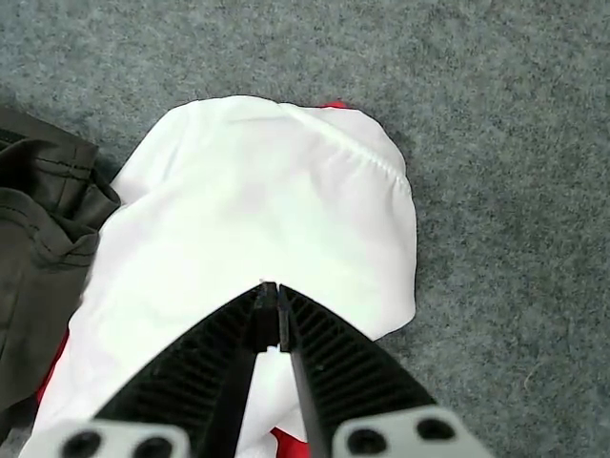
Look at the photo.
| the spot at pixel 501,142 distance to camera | 24 cm |
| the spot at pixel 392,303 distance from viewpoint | 20 cm |
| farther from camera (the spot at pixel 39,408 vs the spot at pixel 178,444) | the spot at pixel 39,408 |
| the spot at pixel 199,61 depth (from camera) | 25 cm |
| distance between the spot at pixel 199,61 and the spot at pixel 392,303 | 17 cm |
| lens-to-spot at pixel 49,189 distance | 23 cm |
